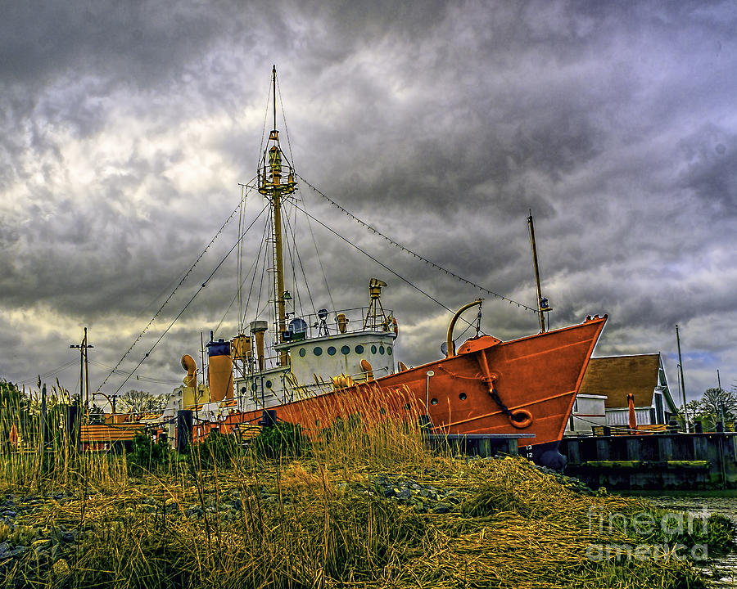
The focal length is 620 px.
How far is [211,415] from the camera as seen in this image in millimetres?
8273

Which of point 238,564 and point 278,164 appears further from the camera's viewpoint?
point 278,164

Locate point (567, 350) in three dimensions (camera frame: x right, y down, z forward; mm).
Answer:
(4758, 1339, 14773)

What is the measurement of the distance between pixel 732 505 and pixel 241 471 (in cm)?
1216

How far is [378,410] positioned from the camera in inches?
439

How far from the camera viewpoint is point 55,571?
477cm

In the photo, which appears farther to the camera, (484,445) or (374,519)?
(484,445)

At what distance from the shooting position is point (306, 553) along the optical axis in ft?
15.1

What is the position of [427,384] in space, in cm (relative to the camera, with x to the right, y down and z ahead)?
(145, 223, 1538)

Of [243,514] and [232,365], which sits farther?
[232,365]

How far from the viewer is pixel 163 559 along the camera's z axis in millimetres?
4801

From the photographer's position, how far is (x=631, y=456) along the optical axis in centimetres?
1767

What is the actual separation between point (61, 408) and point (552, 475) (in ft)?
25.5

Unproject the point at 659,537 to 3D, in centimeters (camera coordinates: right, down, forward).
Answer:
(289, 242, 614)

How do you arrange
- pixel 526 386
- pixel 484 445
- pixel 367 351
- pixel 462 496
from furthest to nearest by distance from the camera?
pixel 367 351 → pixel 526 386 → pixel 484 445 → pixel 462 496

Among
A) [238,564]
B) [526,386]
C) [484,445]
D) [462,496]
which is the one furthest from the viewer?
[526,386]

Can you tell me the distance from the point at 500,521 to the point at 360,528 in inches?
78.4

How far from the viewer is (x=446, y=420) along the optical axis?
607 inches

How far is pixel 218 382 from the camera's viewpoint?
22125 millimetres

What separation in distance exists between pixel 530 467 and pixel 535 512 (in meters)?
3.37

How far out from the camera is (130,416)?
58.2ft

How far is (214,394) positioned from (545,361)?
12264mm

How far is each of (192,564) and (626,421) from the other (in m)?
31.1
